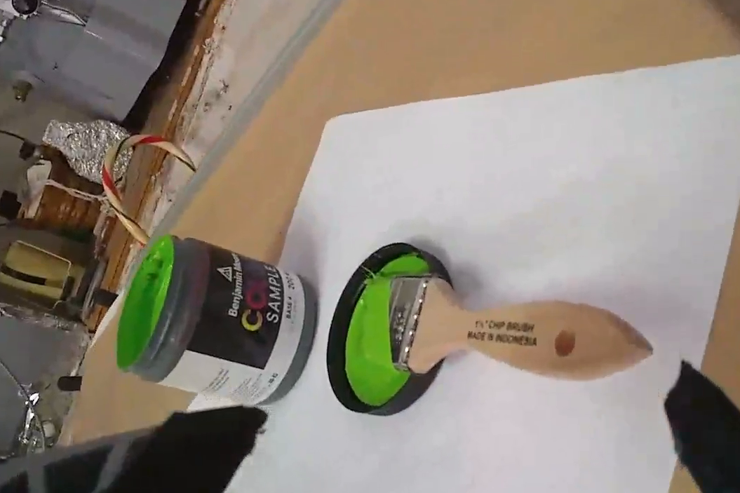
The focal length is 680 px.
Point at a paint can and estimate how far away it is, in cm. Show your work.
Location: (220, 322)
Edges: (194, 391), (240, 254)
Apparent size = √((240 - 194)² + (391 - 254)²) = 145 px
Actual size ≈ 6.8 cm
Distance = focal length · actual size / apparent size = 680 · 6.8 / 145 = 31.9 cm
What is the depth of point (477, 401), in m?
0.237
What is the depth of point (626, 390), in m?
0.194
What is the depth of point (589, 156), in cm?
23.7
